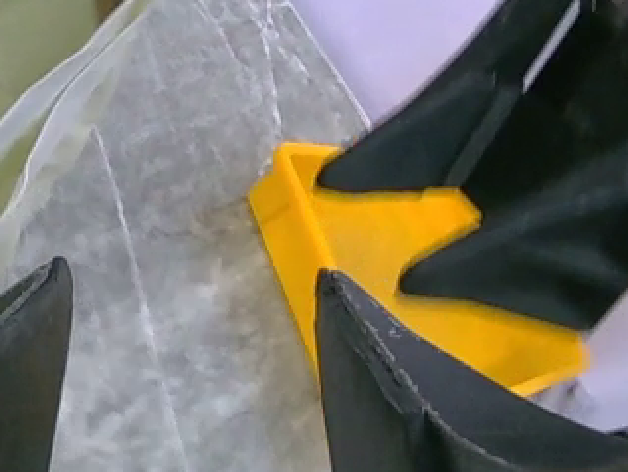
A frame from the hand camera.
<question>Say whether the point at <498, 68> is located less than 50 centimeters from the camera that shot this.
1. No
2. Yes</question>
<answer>2.</answer>
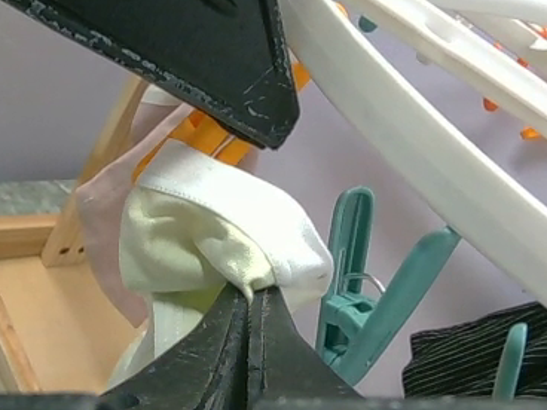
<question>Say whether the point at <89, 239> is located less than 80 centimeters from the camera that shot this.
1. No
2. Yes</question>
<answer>2.</answer>
